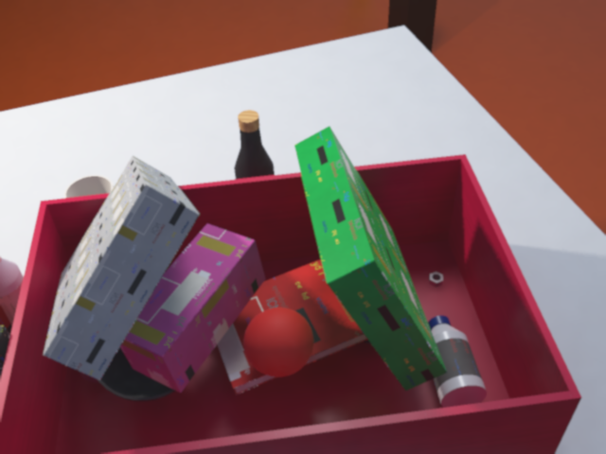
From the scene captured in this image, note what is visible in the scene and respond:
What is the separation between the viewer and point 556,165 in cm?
265.5

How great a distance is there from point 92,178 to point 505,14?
2985 mm

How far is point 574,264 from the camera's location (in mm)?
1041

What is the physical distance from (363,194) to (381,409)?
0.912ft

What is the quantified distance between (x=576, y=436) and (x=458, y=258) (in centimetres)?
30.4

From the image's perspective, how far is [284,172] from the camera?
1.220 meters

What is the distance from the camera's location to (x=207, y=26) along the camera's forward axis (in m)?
3.551

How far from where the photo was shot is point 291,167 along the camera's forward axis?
4.032 feet

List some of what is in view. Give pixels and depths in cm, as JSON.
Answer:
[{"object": "bottle", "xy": [457, 365], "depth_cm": 84.8}]

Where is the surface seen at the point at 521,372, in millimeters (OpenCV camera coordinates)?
(266, 177, 826)

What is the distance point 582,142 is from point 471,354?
2156mm

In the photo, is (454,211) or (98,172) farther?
(98,172)

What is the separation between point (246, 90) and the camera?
1413 mm

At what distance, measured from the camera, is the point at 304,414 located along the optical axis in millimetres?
872

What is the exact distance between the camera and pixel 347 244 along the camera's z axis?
0.700 m

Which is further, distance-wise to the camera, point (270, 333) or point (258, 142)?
point (258, 142)

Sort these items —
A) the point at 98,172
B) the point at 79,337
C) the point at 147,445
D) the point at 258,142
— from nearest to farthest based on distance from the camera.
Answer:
the point at 79,337 < the point at 147,445 < the point at 258,142 < the point at 98,172

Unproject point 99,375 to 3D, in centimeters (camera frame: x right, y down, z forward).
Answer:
(-20.1, 14.6, 66.9)
